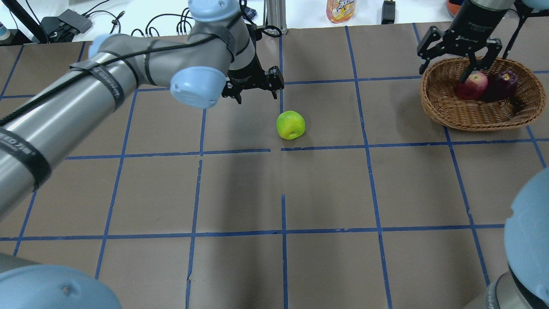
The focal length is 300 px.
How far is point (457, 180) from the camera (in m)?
0.821
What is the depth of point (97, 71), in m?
0.407
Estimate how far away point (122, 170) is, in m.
0.881
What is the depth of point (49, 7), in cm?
131.8
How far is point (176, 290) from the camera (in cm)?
74.2
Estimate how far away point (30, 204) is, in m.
0.861
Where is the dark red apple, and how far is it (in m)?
(502, 86), 0.834 m
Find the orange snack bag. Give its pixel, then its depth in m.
(337, 11), 1.139 m
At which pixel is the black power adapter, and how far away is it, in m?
(388, 6), 1.184 m
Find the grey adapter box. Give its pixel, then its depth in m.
(81, 22), 1.231 m
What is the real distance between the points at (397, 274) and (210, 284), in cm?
45.9
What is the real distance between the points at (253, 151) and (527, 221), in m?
0.691
